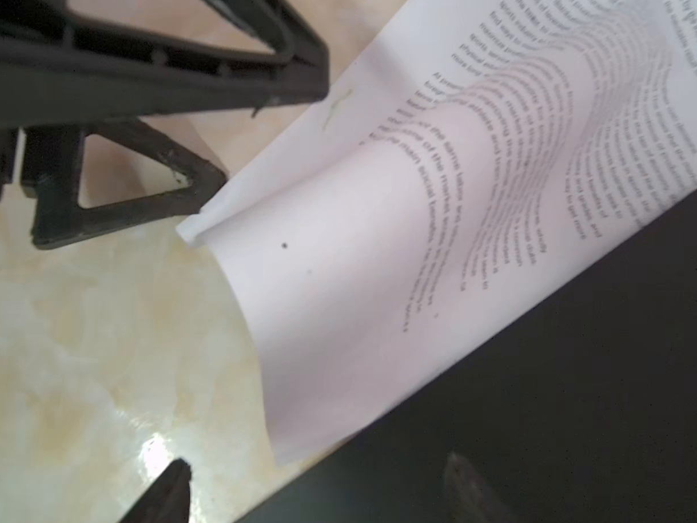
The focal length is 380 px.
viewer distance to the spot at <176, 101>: 77 mm
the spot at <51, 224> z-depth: 139 mm
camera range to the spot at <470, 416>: 168 mm
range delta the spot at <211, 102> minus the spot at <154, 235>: -94 mm
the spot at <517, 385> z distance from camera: 171 mm
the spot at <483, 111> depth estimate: 138 mm
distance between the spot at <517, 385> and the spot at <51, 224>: 200 mm
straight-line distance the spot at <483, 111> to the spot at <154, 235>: 150 mm
